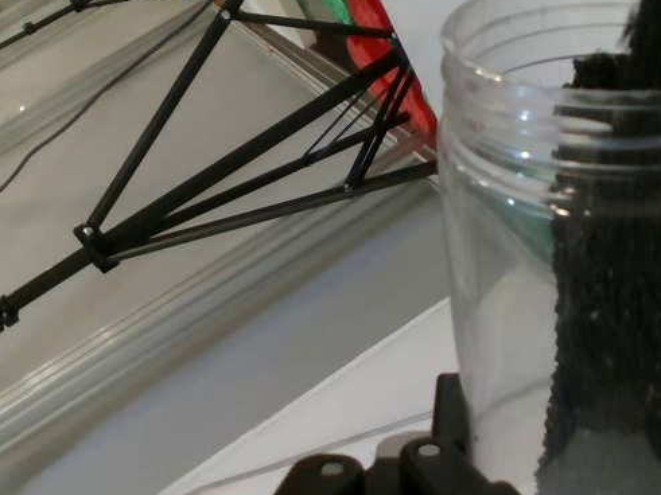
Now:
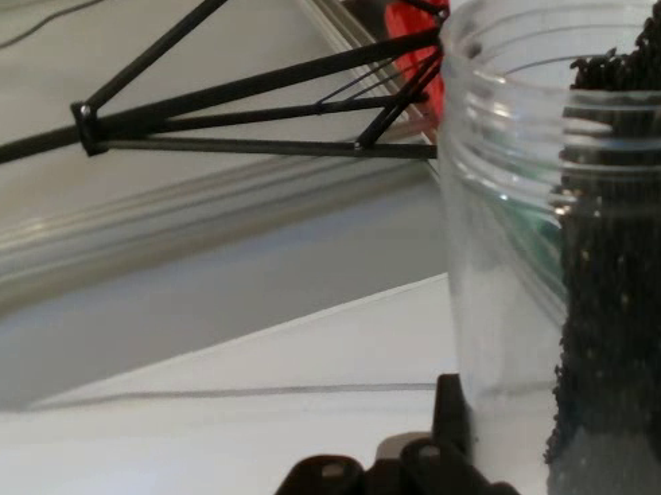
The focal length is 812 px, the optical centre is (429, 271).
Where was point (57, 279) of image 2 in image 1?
[114, 392]
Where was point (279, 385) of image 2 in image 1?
[341, 437]
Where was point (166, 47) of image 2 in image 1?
[145, 149]
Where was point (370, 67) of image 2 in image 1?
[349, 101]
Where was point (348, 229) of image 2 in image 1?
[369, 265]
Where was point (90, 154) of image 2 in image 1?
[104, 270]
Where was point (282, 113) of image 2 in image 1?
[273, 175]
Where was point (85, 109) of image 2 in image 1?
[87, 230]
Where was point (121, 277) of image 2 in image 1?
[172, 374]
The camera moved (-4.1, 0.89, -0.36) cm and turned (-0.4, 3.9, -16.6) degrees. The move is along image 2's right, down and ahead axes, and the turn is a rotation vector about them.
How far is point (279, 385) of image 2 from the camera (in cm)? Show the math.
In image 1: (341, 437)
Lens distortion: small
Corrected for the turn = (341, 437) rotated by (0.4, -3.9, 16.6) degrees = (242, 393)
Shift in x = 242 - 279 = -37 px
Pixels from centre = 242 - 429 = -187 px
Depth = (focal length * move right - pixels from centre * move ahead) / shift = (812 * (-4.1) - (-187) * (-0.36)) / (-37) = (-3329.2 - 67.32) / (-37) = -3396.52 / (-37) = 91.8 cm
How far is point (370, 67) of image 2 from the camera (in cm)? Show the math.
In image 1: (349, 101)
Lens distortion: small
Corrected for the turn = (349, 101) rotated by (0.4, -3.9, 16.6) degrees = (347, 70)
Shift in x = 347 - 370 = -23 px
Pixels from centre = 347 - 429 = -82 px
Depth = (focal length * move right - pixels from centre * move ahead) / shift = (812 * (-4.1) - (-82) * (-0.36)) / (-23) = (-3329.2 - 29.52) / (-23) = -3358.72 / (-23) = 146.0 cm
